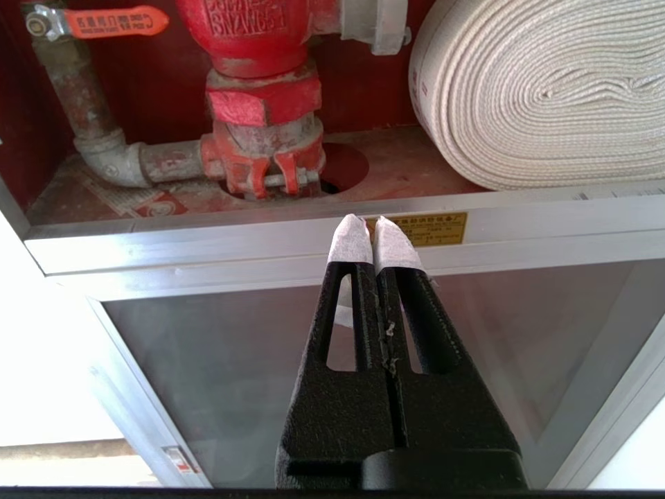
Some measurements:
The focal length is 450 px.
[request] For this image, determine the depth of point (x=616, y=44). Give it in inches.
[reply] Around 12.6 inches.
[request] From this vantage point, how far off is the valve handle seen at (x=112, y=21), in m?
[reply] Its depth is about 0.302 meters.
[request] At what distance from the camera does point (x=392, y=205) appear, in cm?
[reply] Looks like 36.1 centimeters.
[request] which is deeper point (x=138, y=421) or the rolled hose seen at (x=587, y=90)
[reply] It would be point (x=138, y=421).
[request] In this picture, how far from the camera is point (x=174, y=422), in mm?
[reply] It's 563 millimeters away.
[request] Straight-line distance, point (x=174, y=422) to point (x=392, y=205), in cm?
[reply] approx 40.4 centimeters
